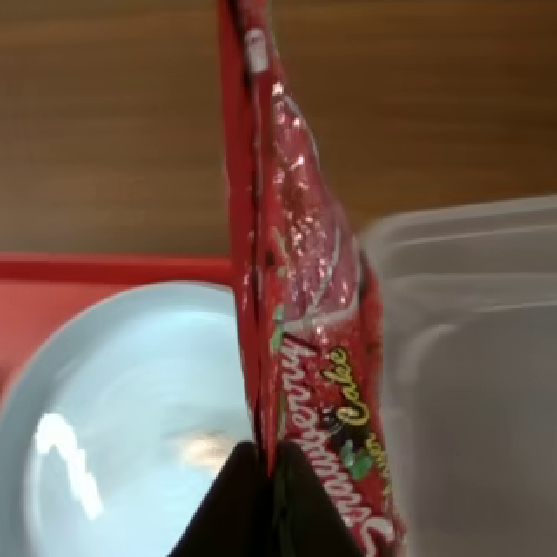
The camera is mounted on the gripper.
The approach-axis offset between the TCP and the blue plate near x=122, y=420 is 0.155 m.
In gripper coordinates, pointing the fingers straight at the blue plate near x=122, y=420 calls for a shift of 0.074 m left and 0.123 m down.
